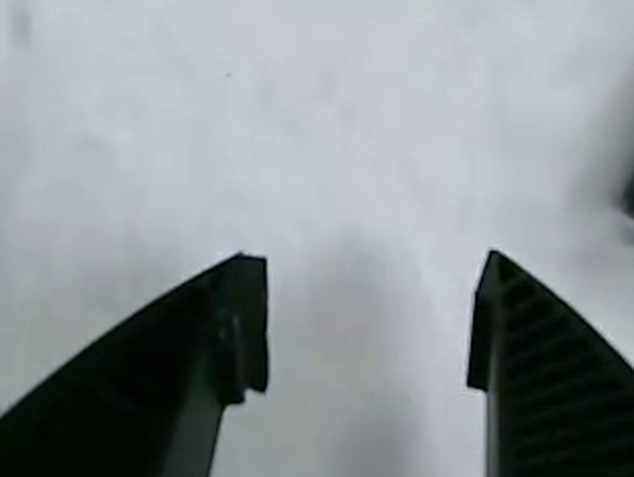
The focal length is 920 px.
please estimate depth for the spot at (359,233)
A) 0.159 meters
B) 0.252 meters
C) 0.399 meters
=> A) 0.159 meters
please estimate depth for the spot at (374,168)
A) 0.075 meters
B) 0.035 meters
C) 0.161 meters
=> C) 0.161 meters
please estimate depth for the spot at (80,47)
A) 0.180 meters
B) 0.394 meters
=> A) 0.180 meters
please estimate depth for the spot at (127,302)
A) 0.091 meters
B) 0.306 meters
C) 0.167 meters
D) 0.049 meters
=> C) 0.167 meters
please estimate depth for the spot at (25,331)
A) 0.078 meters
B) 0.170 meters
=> B) 0.170 meters
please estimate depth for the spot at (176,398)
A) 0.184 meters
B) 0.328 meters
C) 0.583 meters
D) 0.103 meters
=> D) 0.103 meters
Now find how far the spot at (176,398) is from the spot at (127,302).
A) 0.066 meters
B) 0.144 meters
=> A) 0.066 meters
